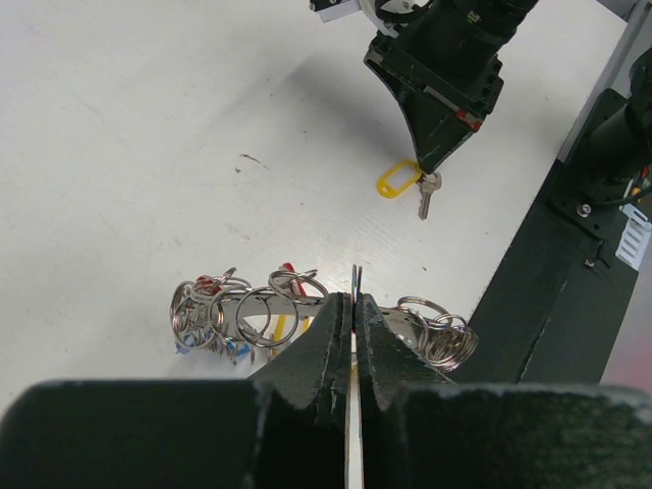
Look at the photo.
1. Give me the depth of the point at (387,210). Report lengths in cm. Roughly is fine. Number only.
39
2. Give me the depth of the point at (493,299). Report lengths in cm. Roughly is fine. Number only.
38
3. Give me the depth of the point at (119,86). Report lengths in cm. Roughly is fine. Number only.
38
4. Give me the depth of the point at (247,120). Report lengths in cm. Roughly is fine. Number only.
40
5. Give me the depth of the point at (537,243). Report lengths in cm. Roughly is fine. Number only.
41
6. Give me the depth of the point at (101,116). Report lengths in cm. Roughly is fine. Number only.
37
